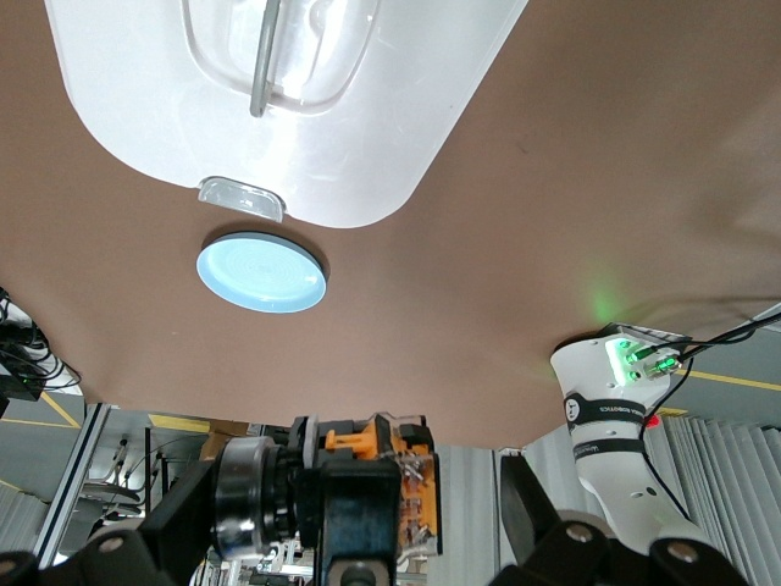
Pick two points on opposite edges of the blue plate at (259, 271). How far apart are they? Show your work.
Physical size: about 18.8 cm
Opposite edges: (197, 259), (325, 285)
Size in pixels = sqrt((325 - 197)^2 + (285 - 259)^2) = 131 px
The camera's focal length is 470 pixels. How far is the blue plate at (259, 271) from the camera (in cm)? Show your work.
Depth = focal length * physical size / size in pixels = 470 * 18.8 / 131 = 67.5 cm
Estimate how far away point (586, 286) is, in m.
0.71
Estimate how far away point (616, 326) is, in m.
0.81
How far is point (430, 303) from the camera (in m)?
0.77
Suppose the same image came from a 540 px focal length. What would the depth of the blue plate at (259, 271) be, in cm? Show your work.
Depth = focal length * physical size / size in pixels = 540 * 18.8 / 131 = 77.5 cm
